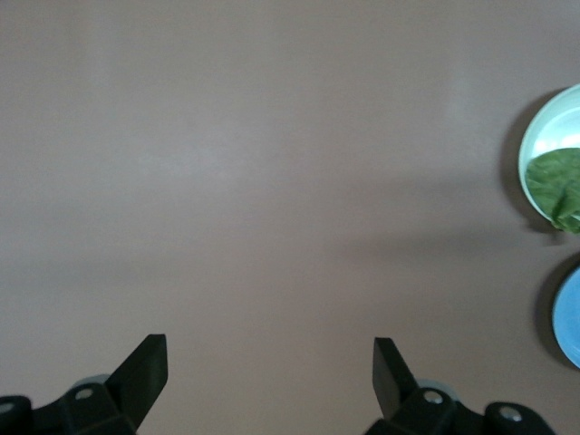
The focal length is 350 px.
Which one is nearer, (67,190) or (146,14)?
(146,14)

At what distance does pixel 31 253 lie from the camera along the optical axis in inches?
21.93

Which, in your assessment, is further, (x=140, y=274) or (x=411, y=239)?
(x=140, y=274)

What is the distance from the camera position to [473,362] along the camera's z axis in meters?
0.53

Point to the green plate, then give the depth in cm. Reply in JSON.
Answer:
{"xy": [544, 135], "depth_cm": 47.6}

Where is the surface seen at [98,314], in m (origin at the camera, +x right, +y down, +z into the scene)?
(-0.315, 0.150, 0.564)

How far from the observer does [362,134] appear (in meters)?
0.50

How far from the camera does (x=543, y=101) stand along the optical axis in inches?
18.82

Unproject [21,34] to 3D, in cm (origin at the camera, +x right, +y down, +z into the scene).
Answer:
(-39.8, -27.4, 51.3)

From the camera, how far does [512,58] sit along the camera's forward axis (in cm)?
47.3

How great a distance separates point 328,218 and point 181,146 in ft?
0.79

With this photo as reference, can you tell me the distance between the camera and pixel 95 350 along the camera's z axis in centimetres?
57.3

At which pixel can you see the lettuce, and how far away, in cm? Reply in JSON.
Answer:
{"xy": [560, 181], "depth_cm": 48.1}

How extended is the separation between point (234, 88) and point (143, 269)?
30.9 cm

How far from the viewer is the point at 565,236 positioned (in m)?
0.50

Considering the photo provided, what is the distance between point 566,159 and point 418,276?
25.7cm

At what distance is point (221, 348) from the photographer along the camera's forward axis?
0.56 m

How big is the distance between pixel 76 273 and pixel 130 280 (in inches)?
3.50
